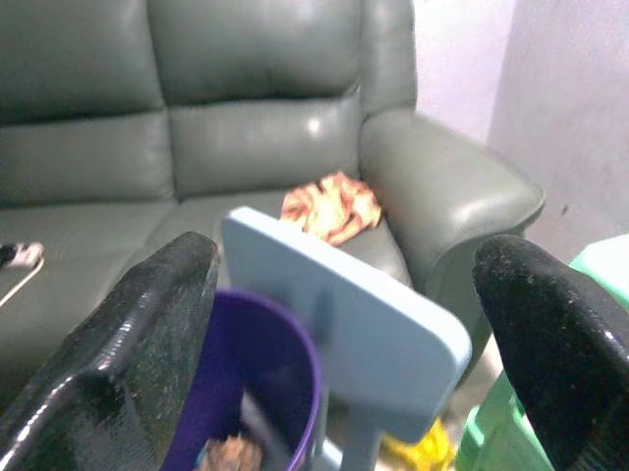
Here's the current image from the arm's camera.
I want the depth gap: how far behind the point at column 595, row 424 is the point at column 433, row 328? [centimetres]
29.6 cm.

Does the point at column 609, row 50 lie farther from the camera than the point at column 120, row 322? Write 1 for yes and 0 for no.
1

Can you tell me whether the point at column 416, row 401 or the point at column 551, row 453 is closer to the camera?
The point at column 551, row 453.

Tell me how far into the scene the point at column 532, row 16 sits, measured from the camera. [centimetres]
108.9 cm.

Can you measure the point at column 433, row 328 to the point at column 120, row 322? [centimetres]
33.4 cm.

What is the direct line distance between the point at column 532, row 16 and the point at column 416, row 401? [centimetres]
114.2 cm.

